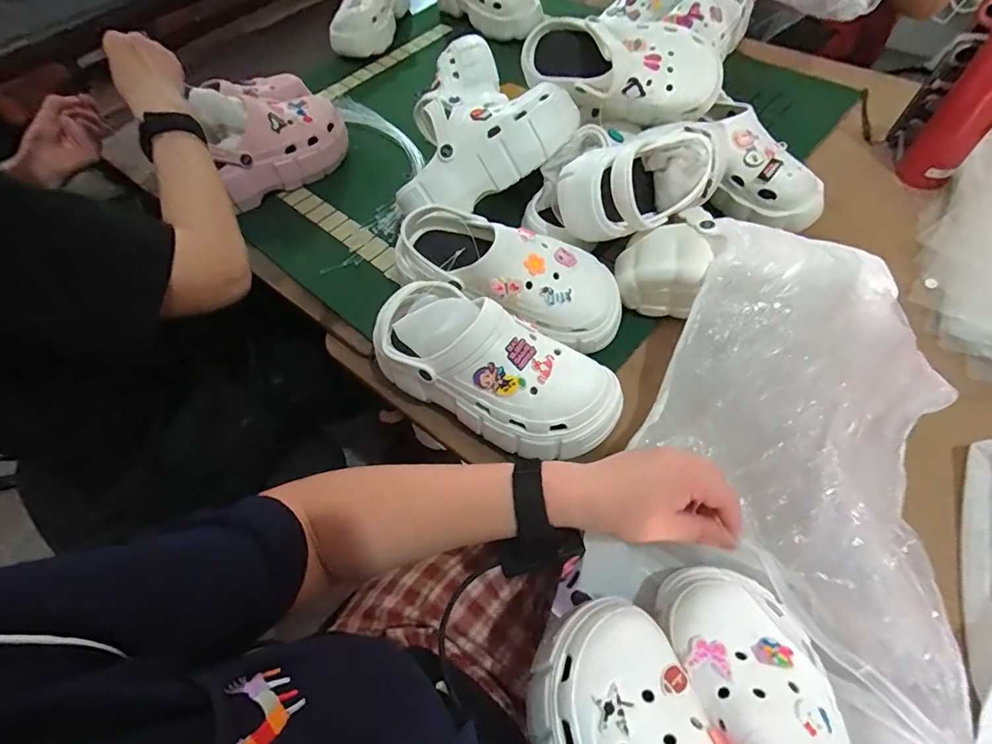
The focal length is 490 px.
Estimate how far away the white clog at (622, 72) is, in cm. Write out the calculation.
Edges: (521, 63), (723, 81)
Real span ≈ 25.8 cm
Span in the image = √((723 − 521)² + (81 − 63)²) = 203 px
Distance from the camera = focal length × real span ÷ span in the image = 490 × 25.8 ÷ 203 = 62.3 cm
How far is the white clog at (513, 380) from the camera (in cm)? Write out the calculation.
Edges: (381, 306), (606, 439)
Real span ≈ 26.3 cm
Span in the image = √((606 − 381)² + (439 − 306)²) = 261 px
Distance from the camera = focal length × real span ÷ span in the image = 490 × 26.3 ÷ 261 = 49.4 cm
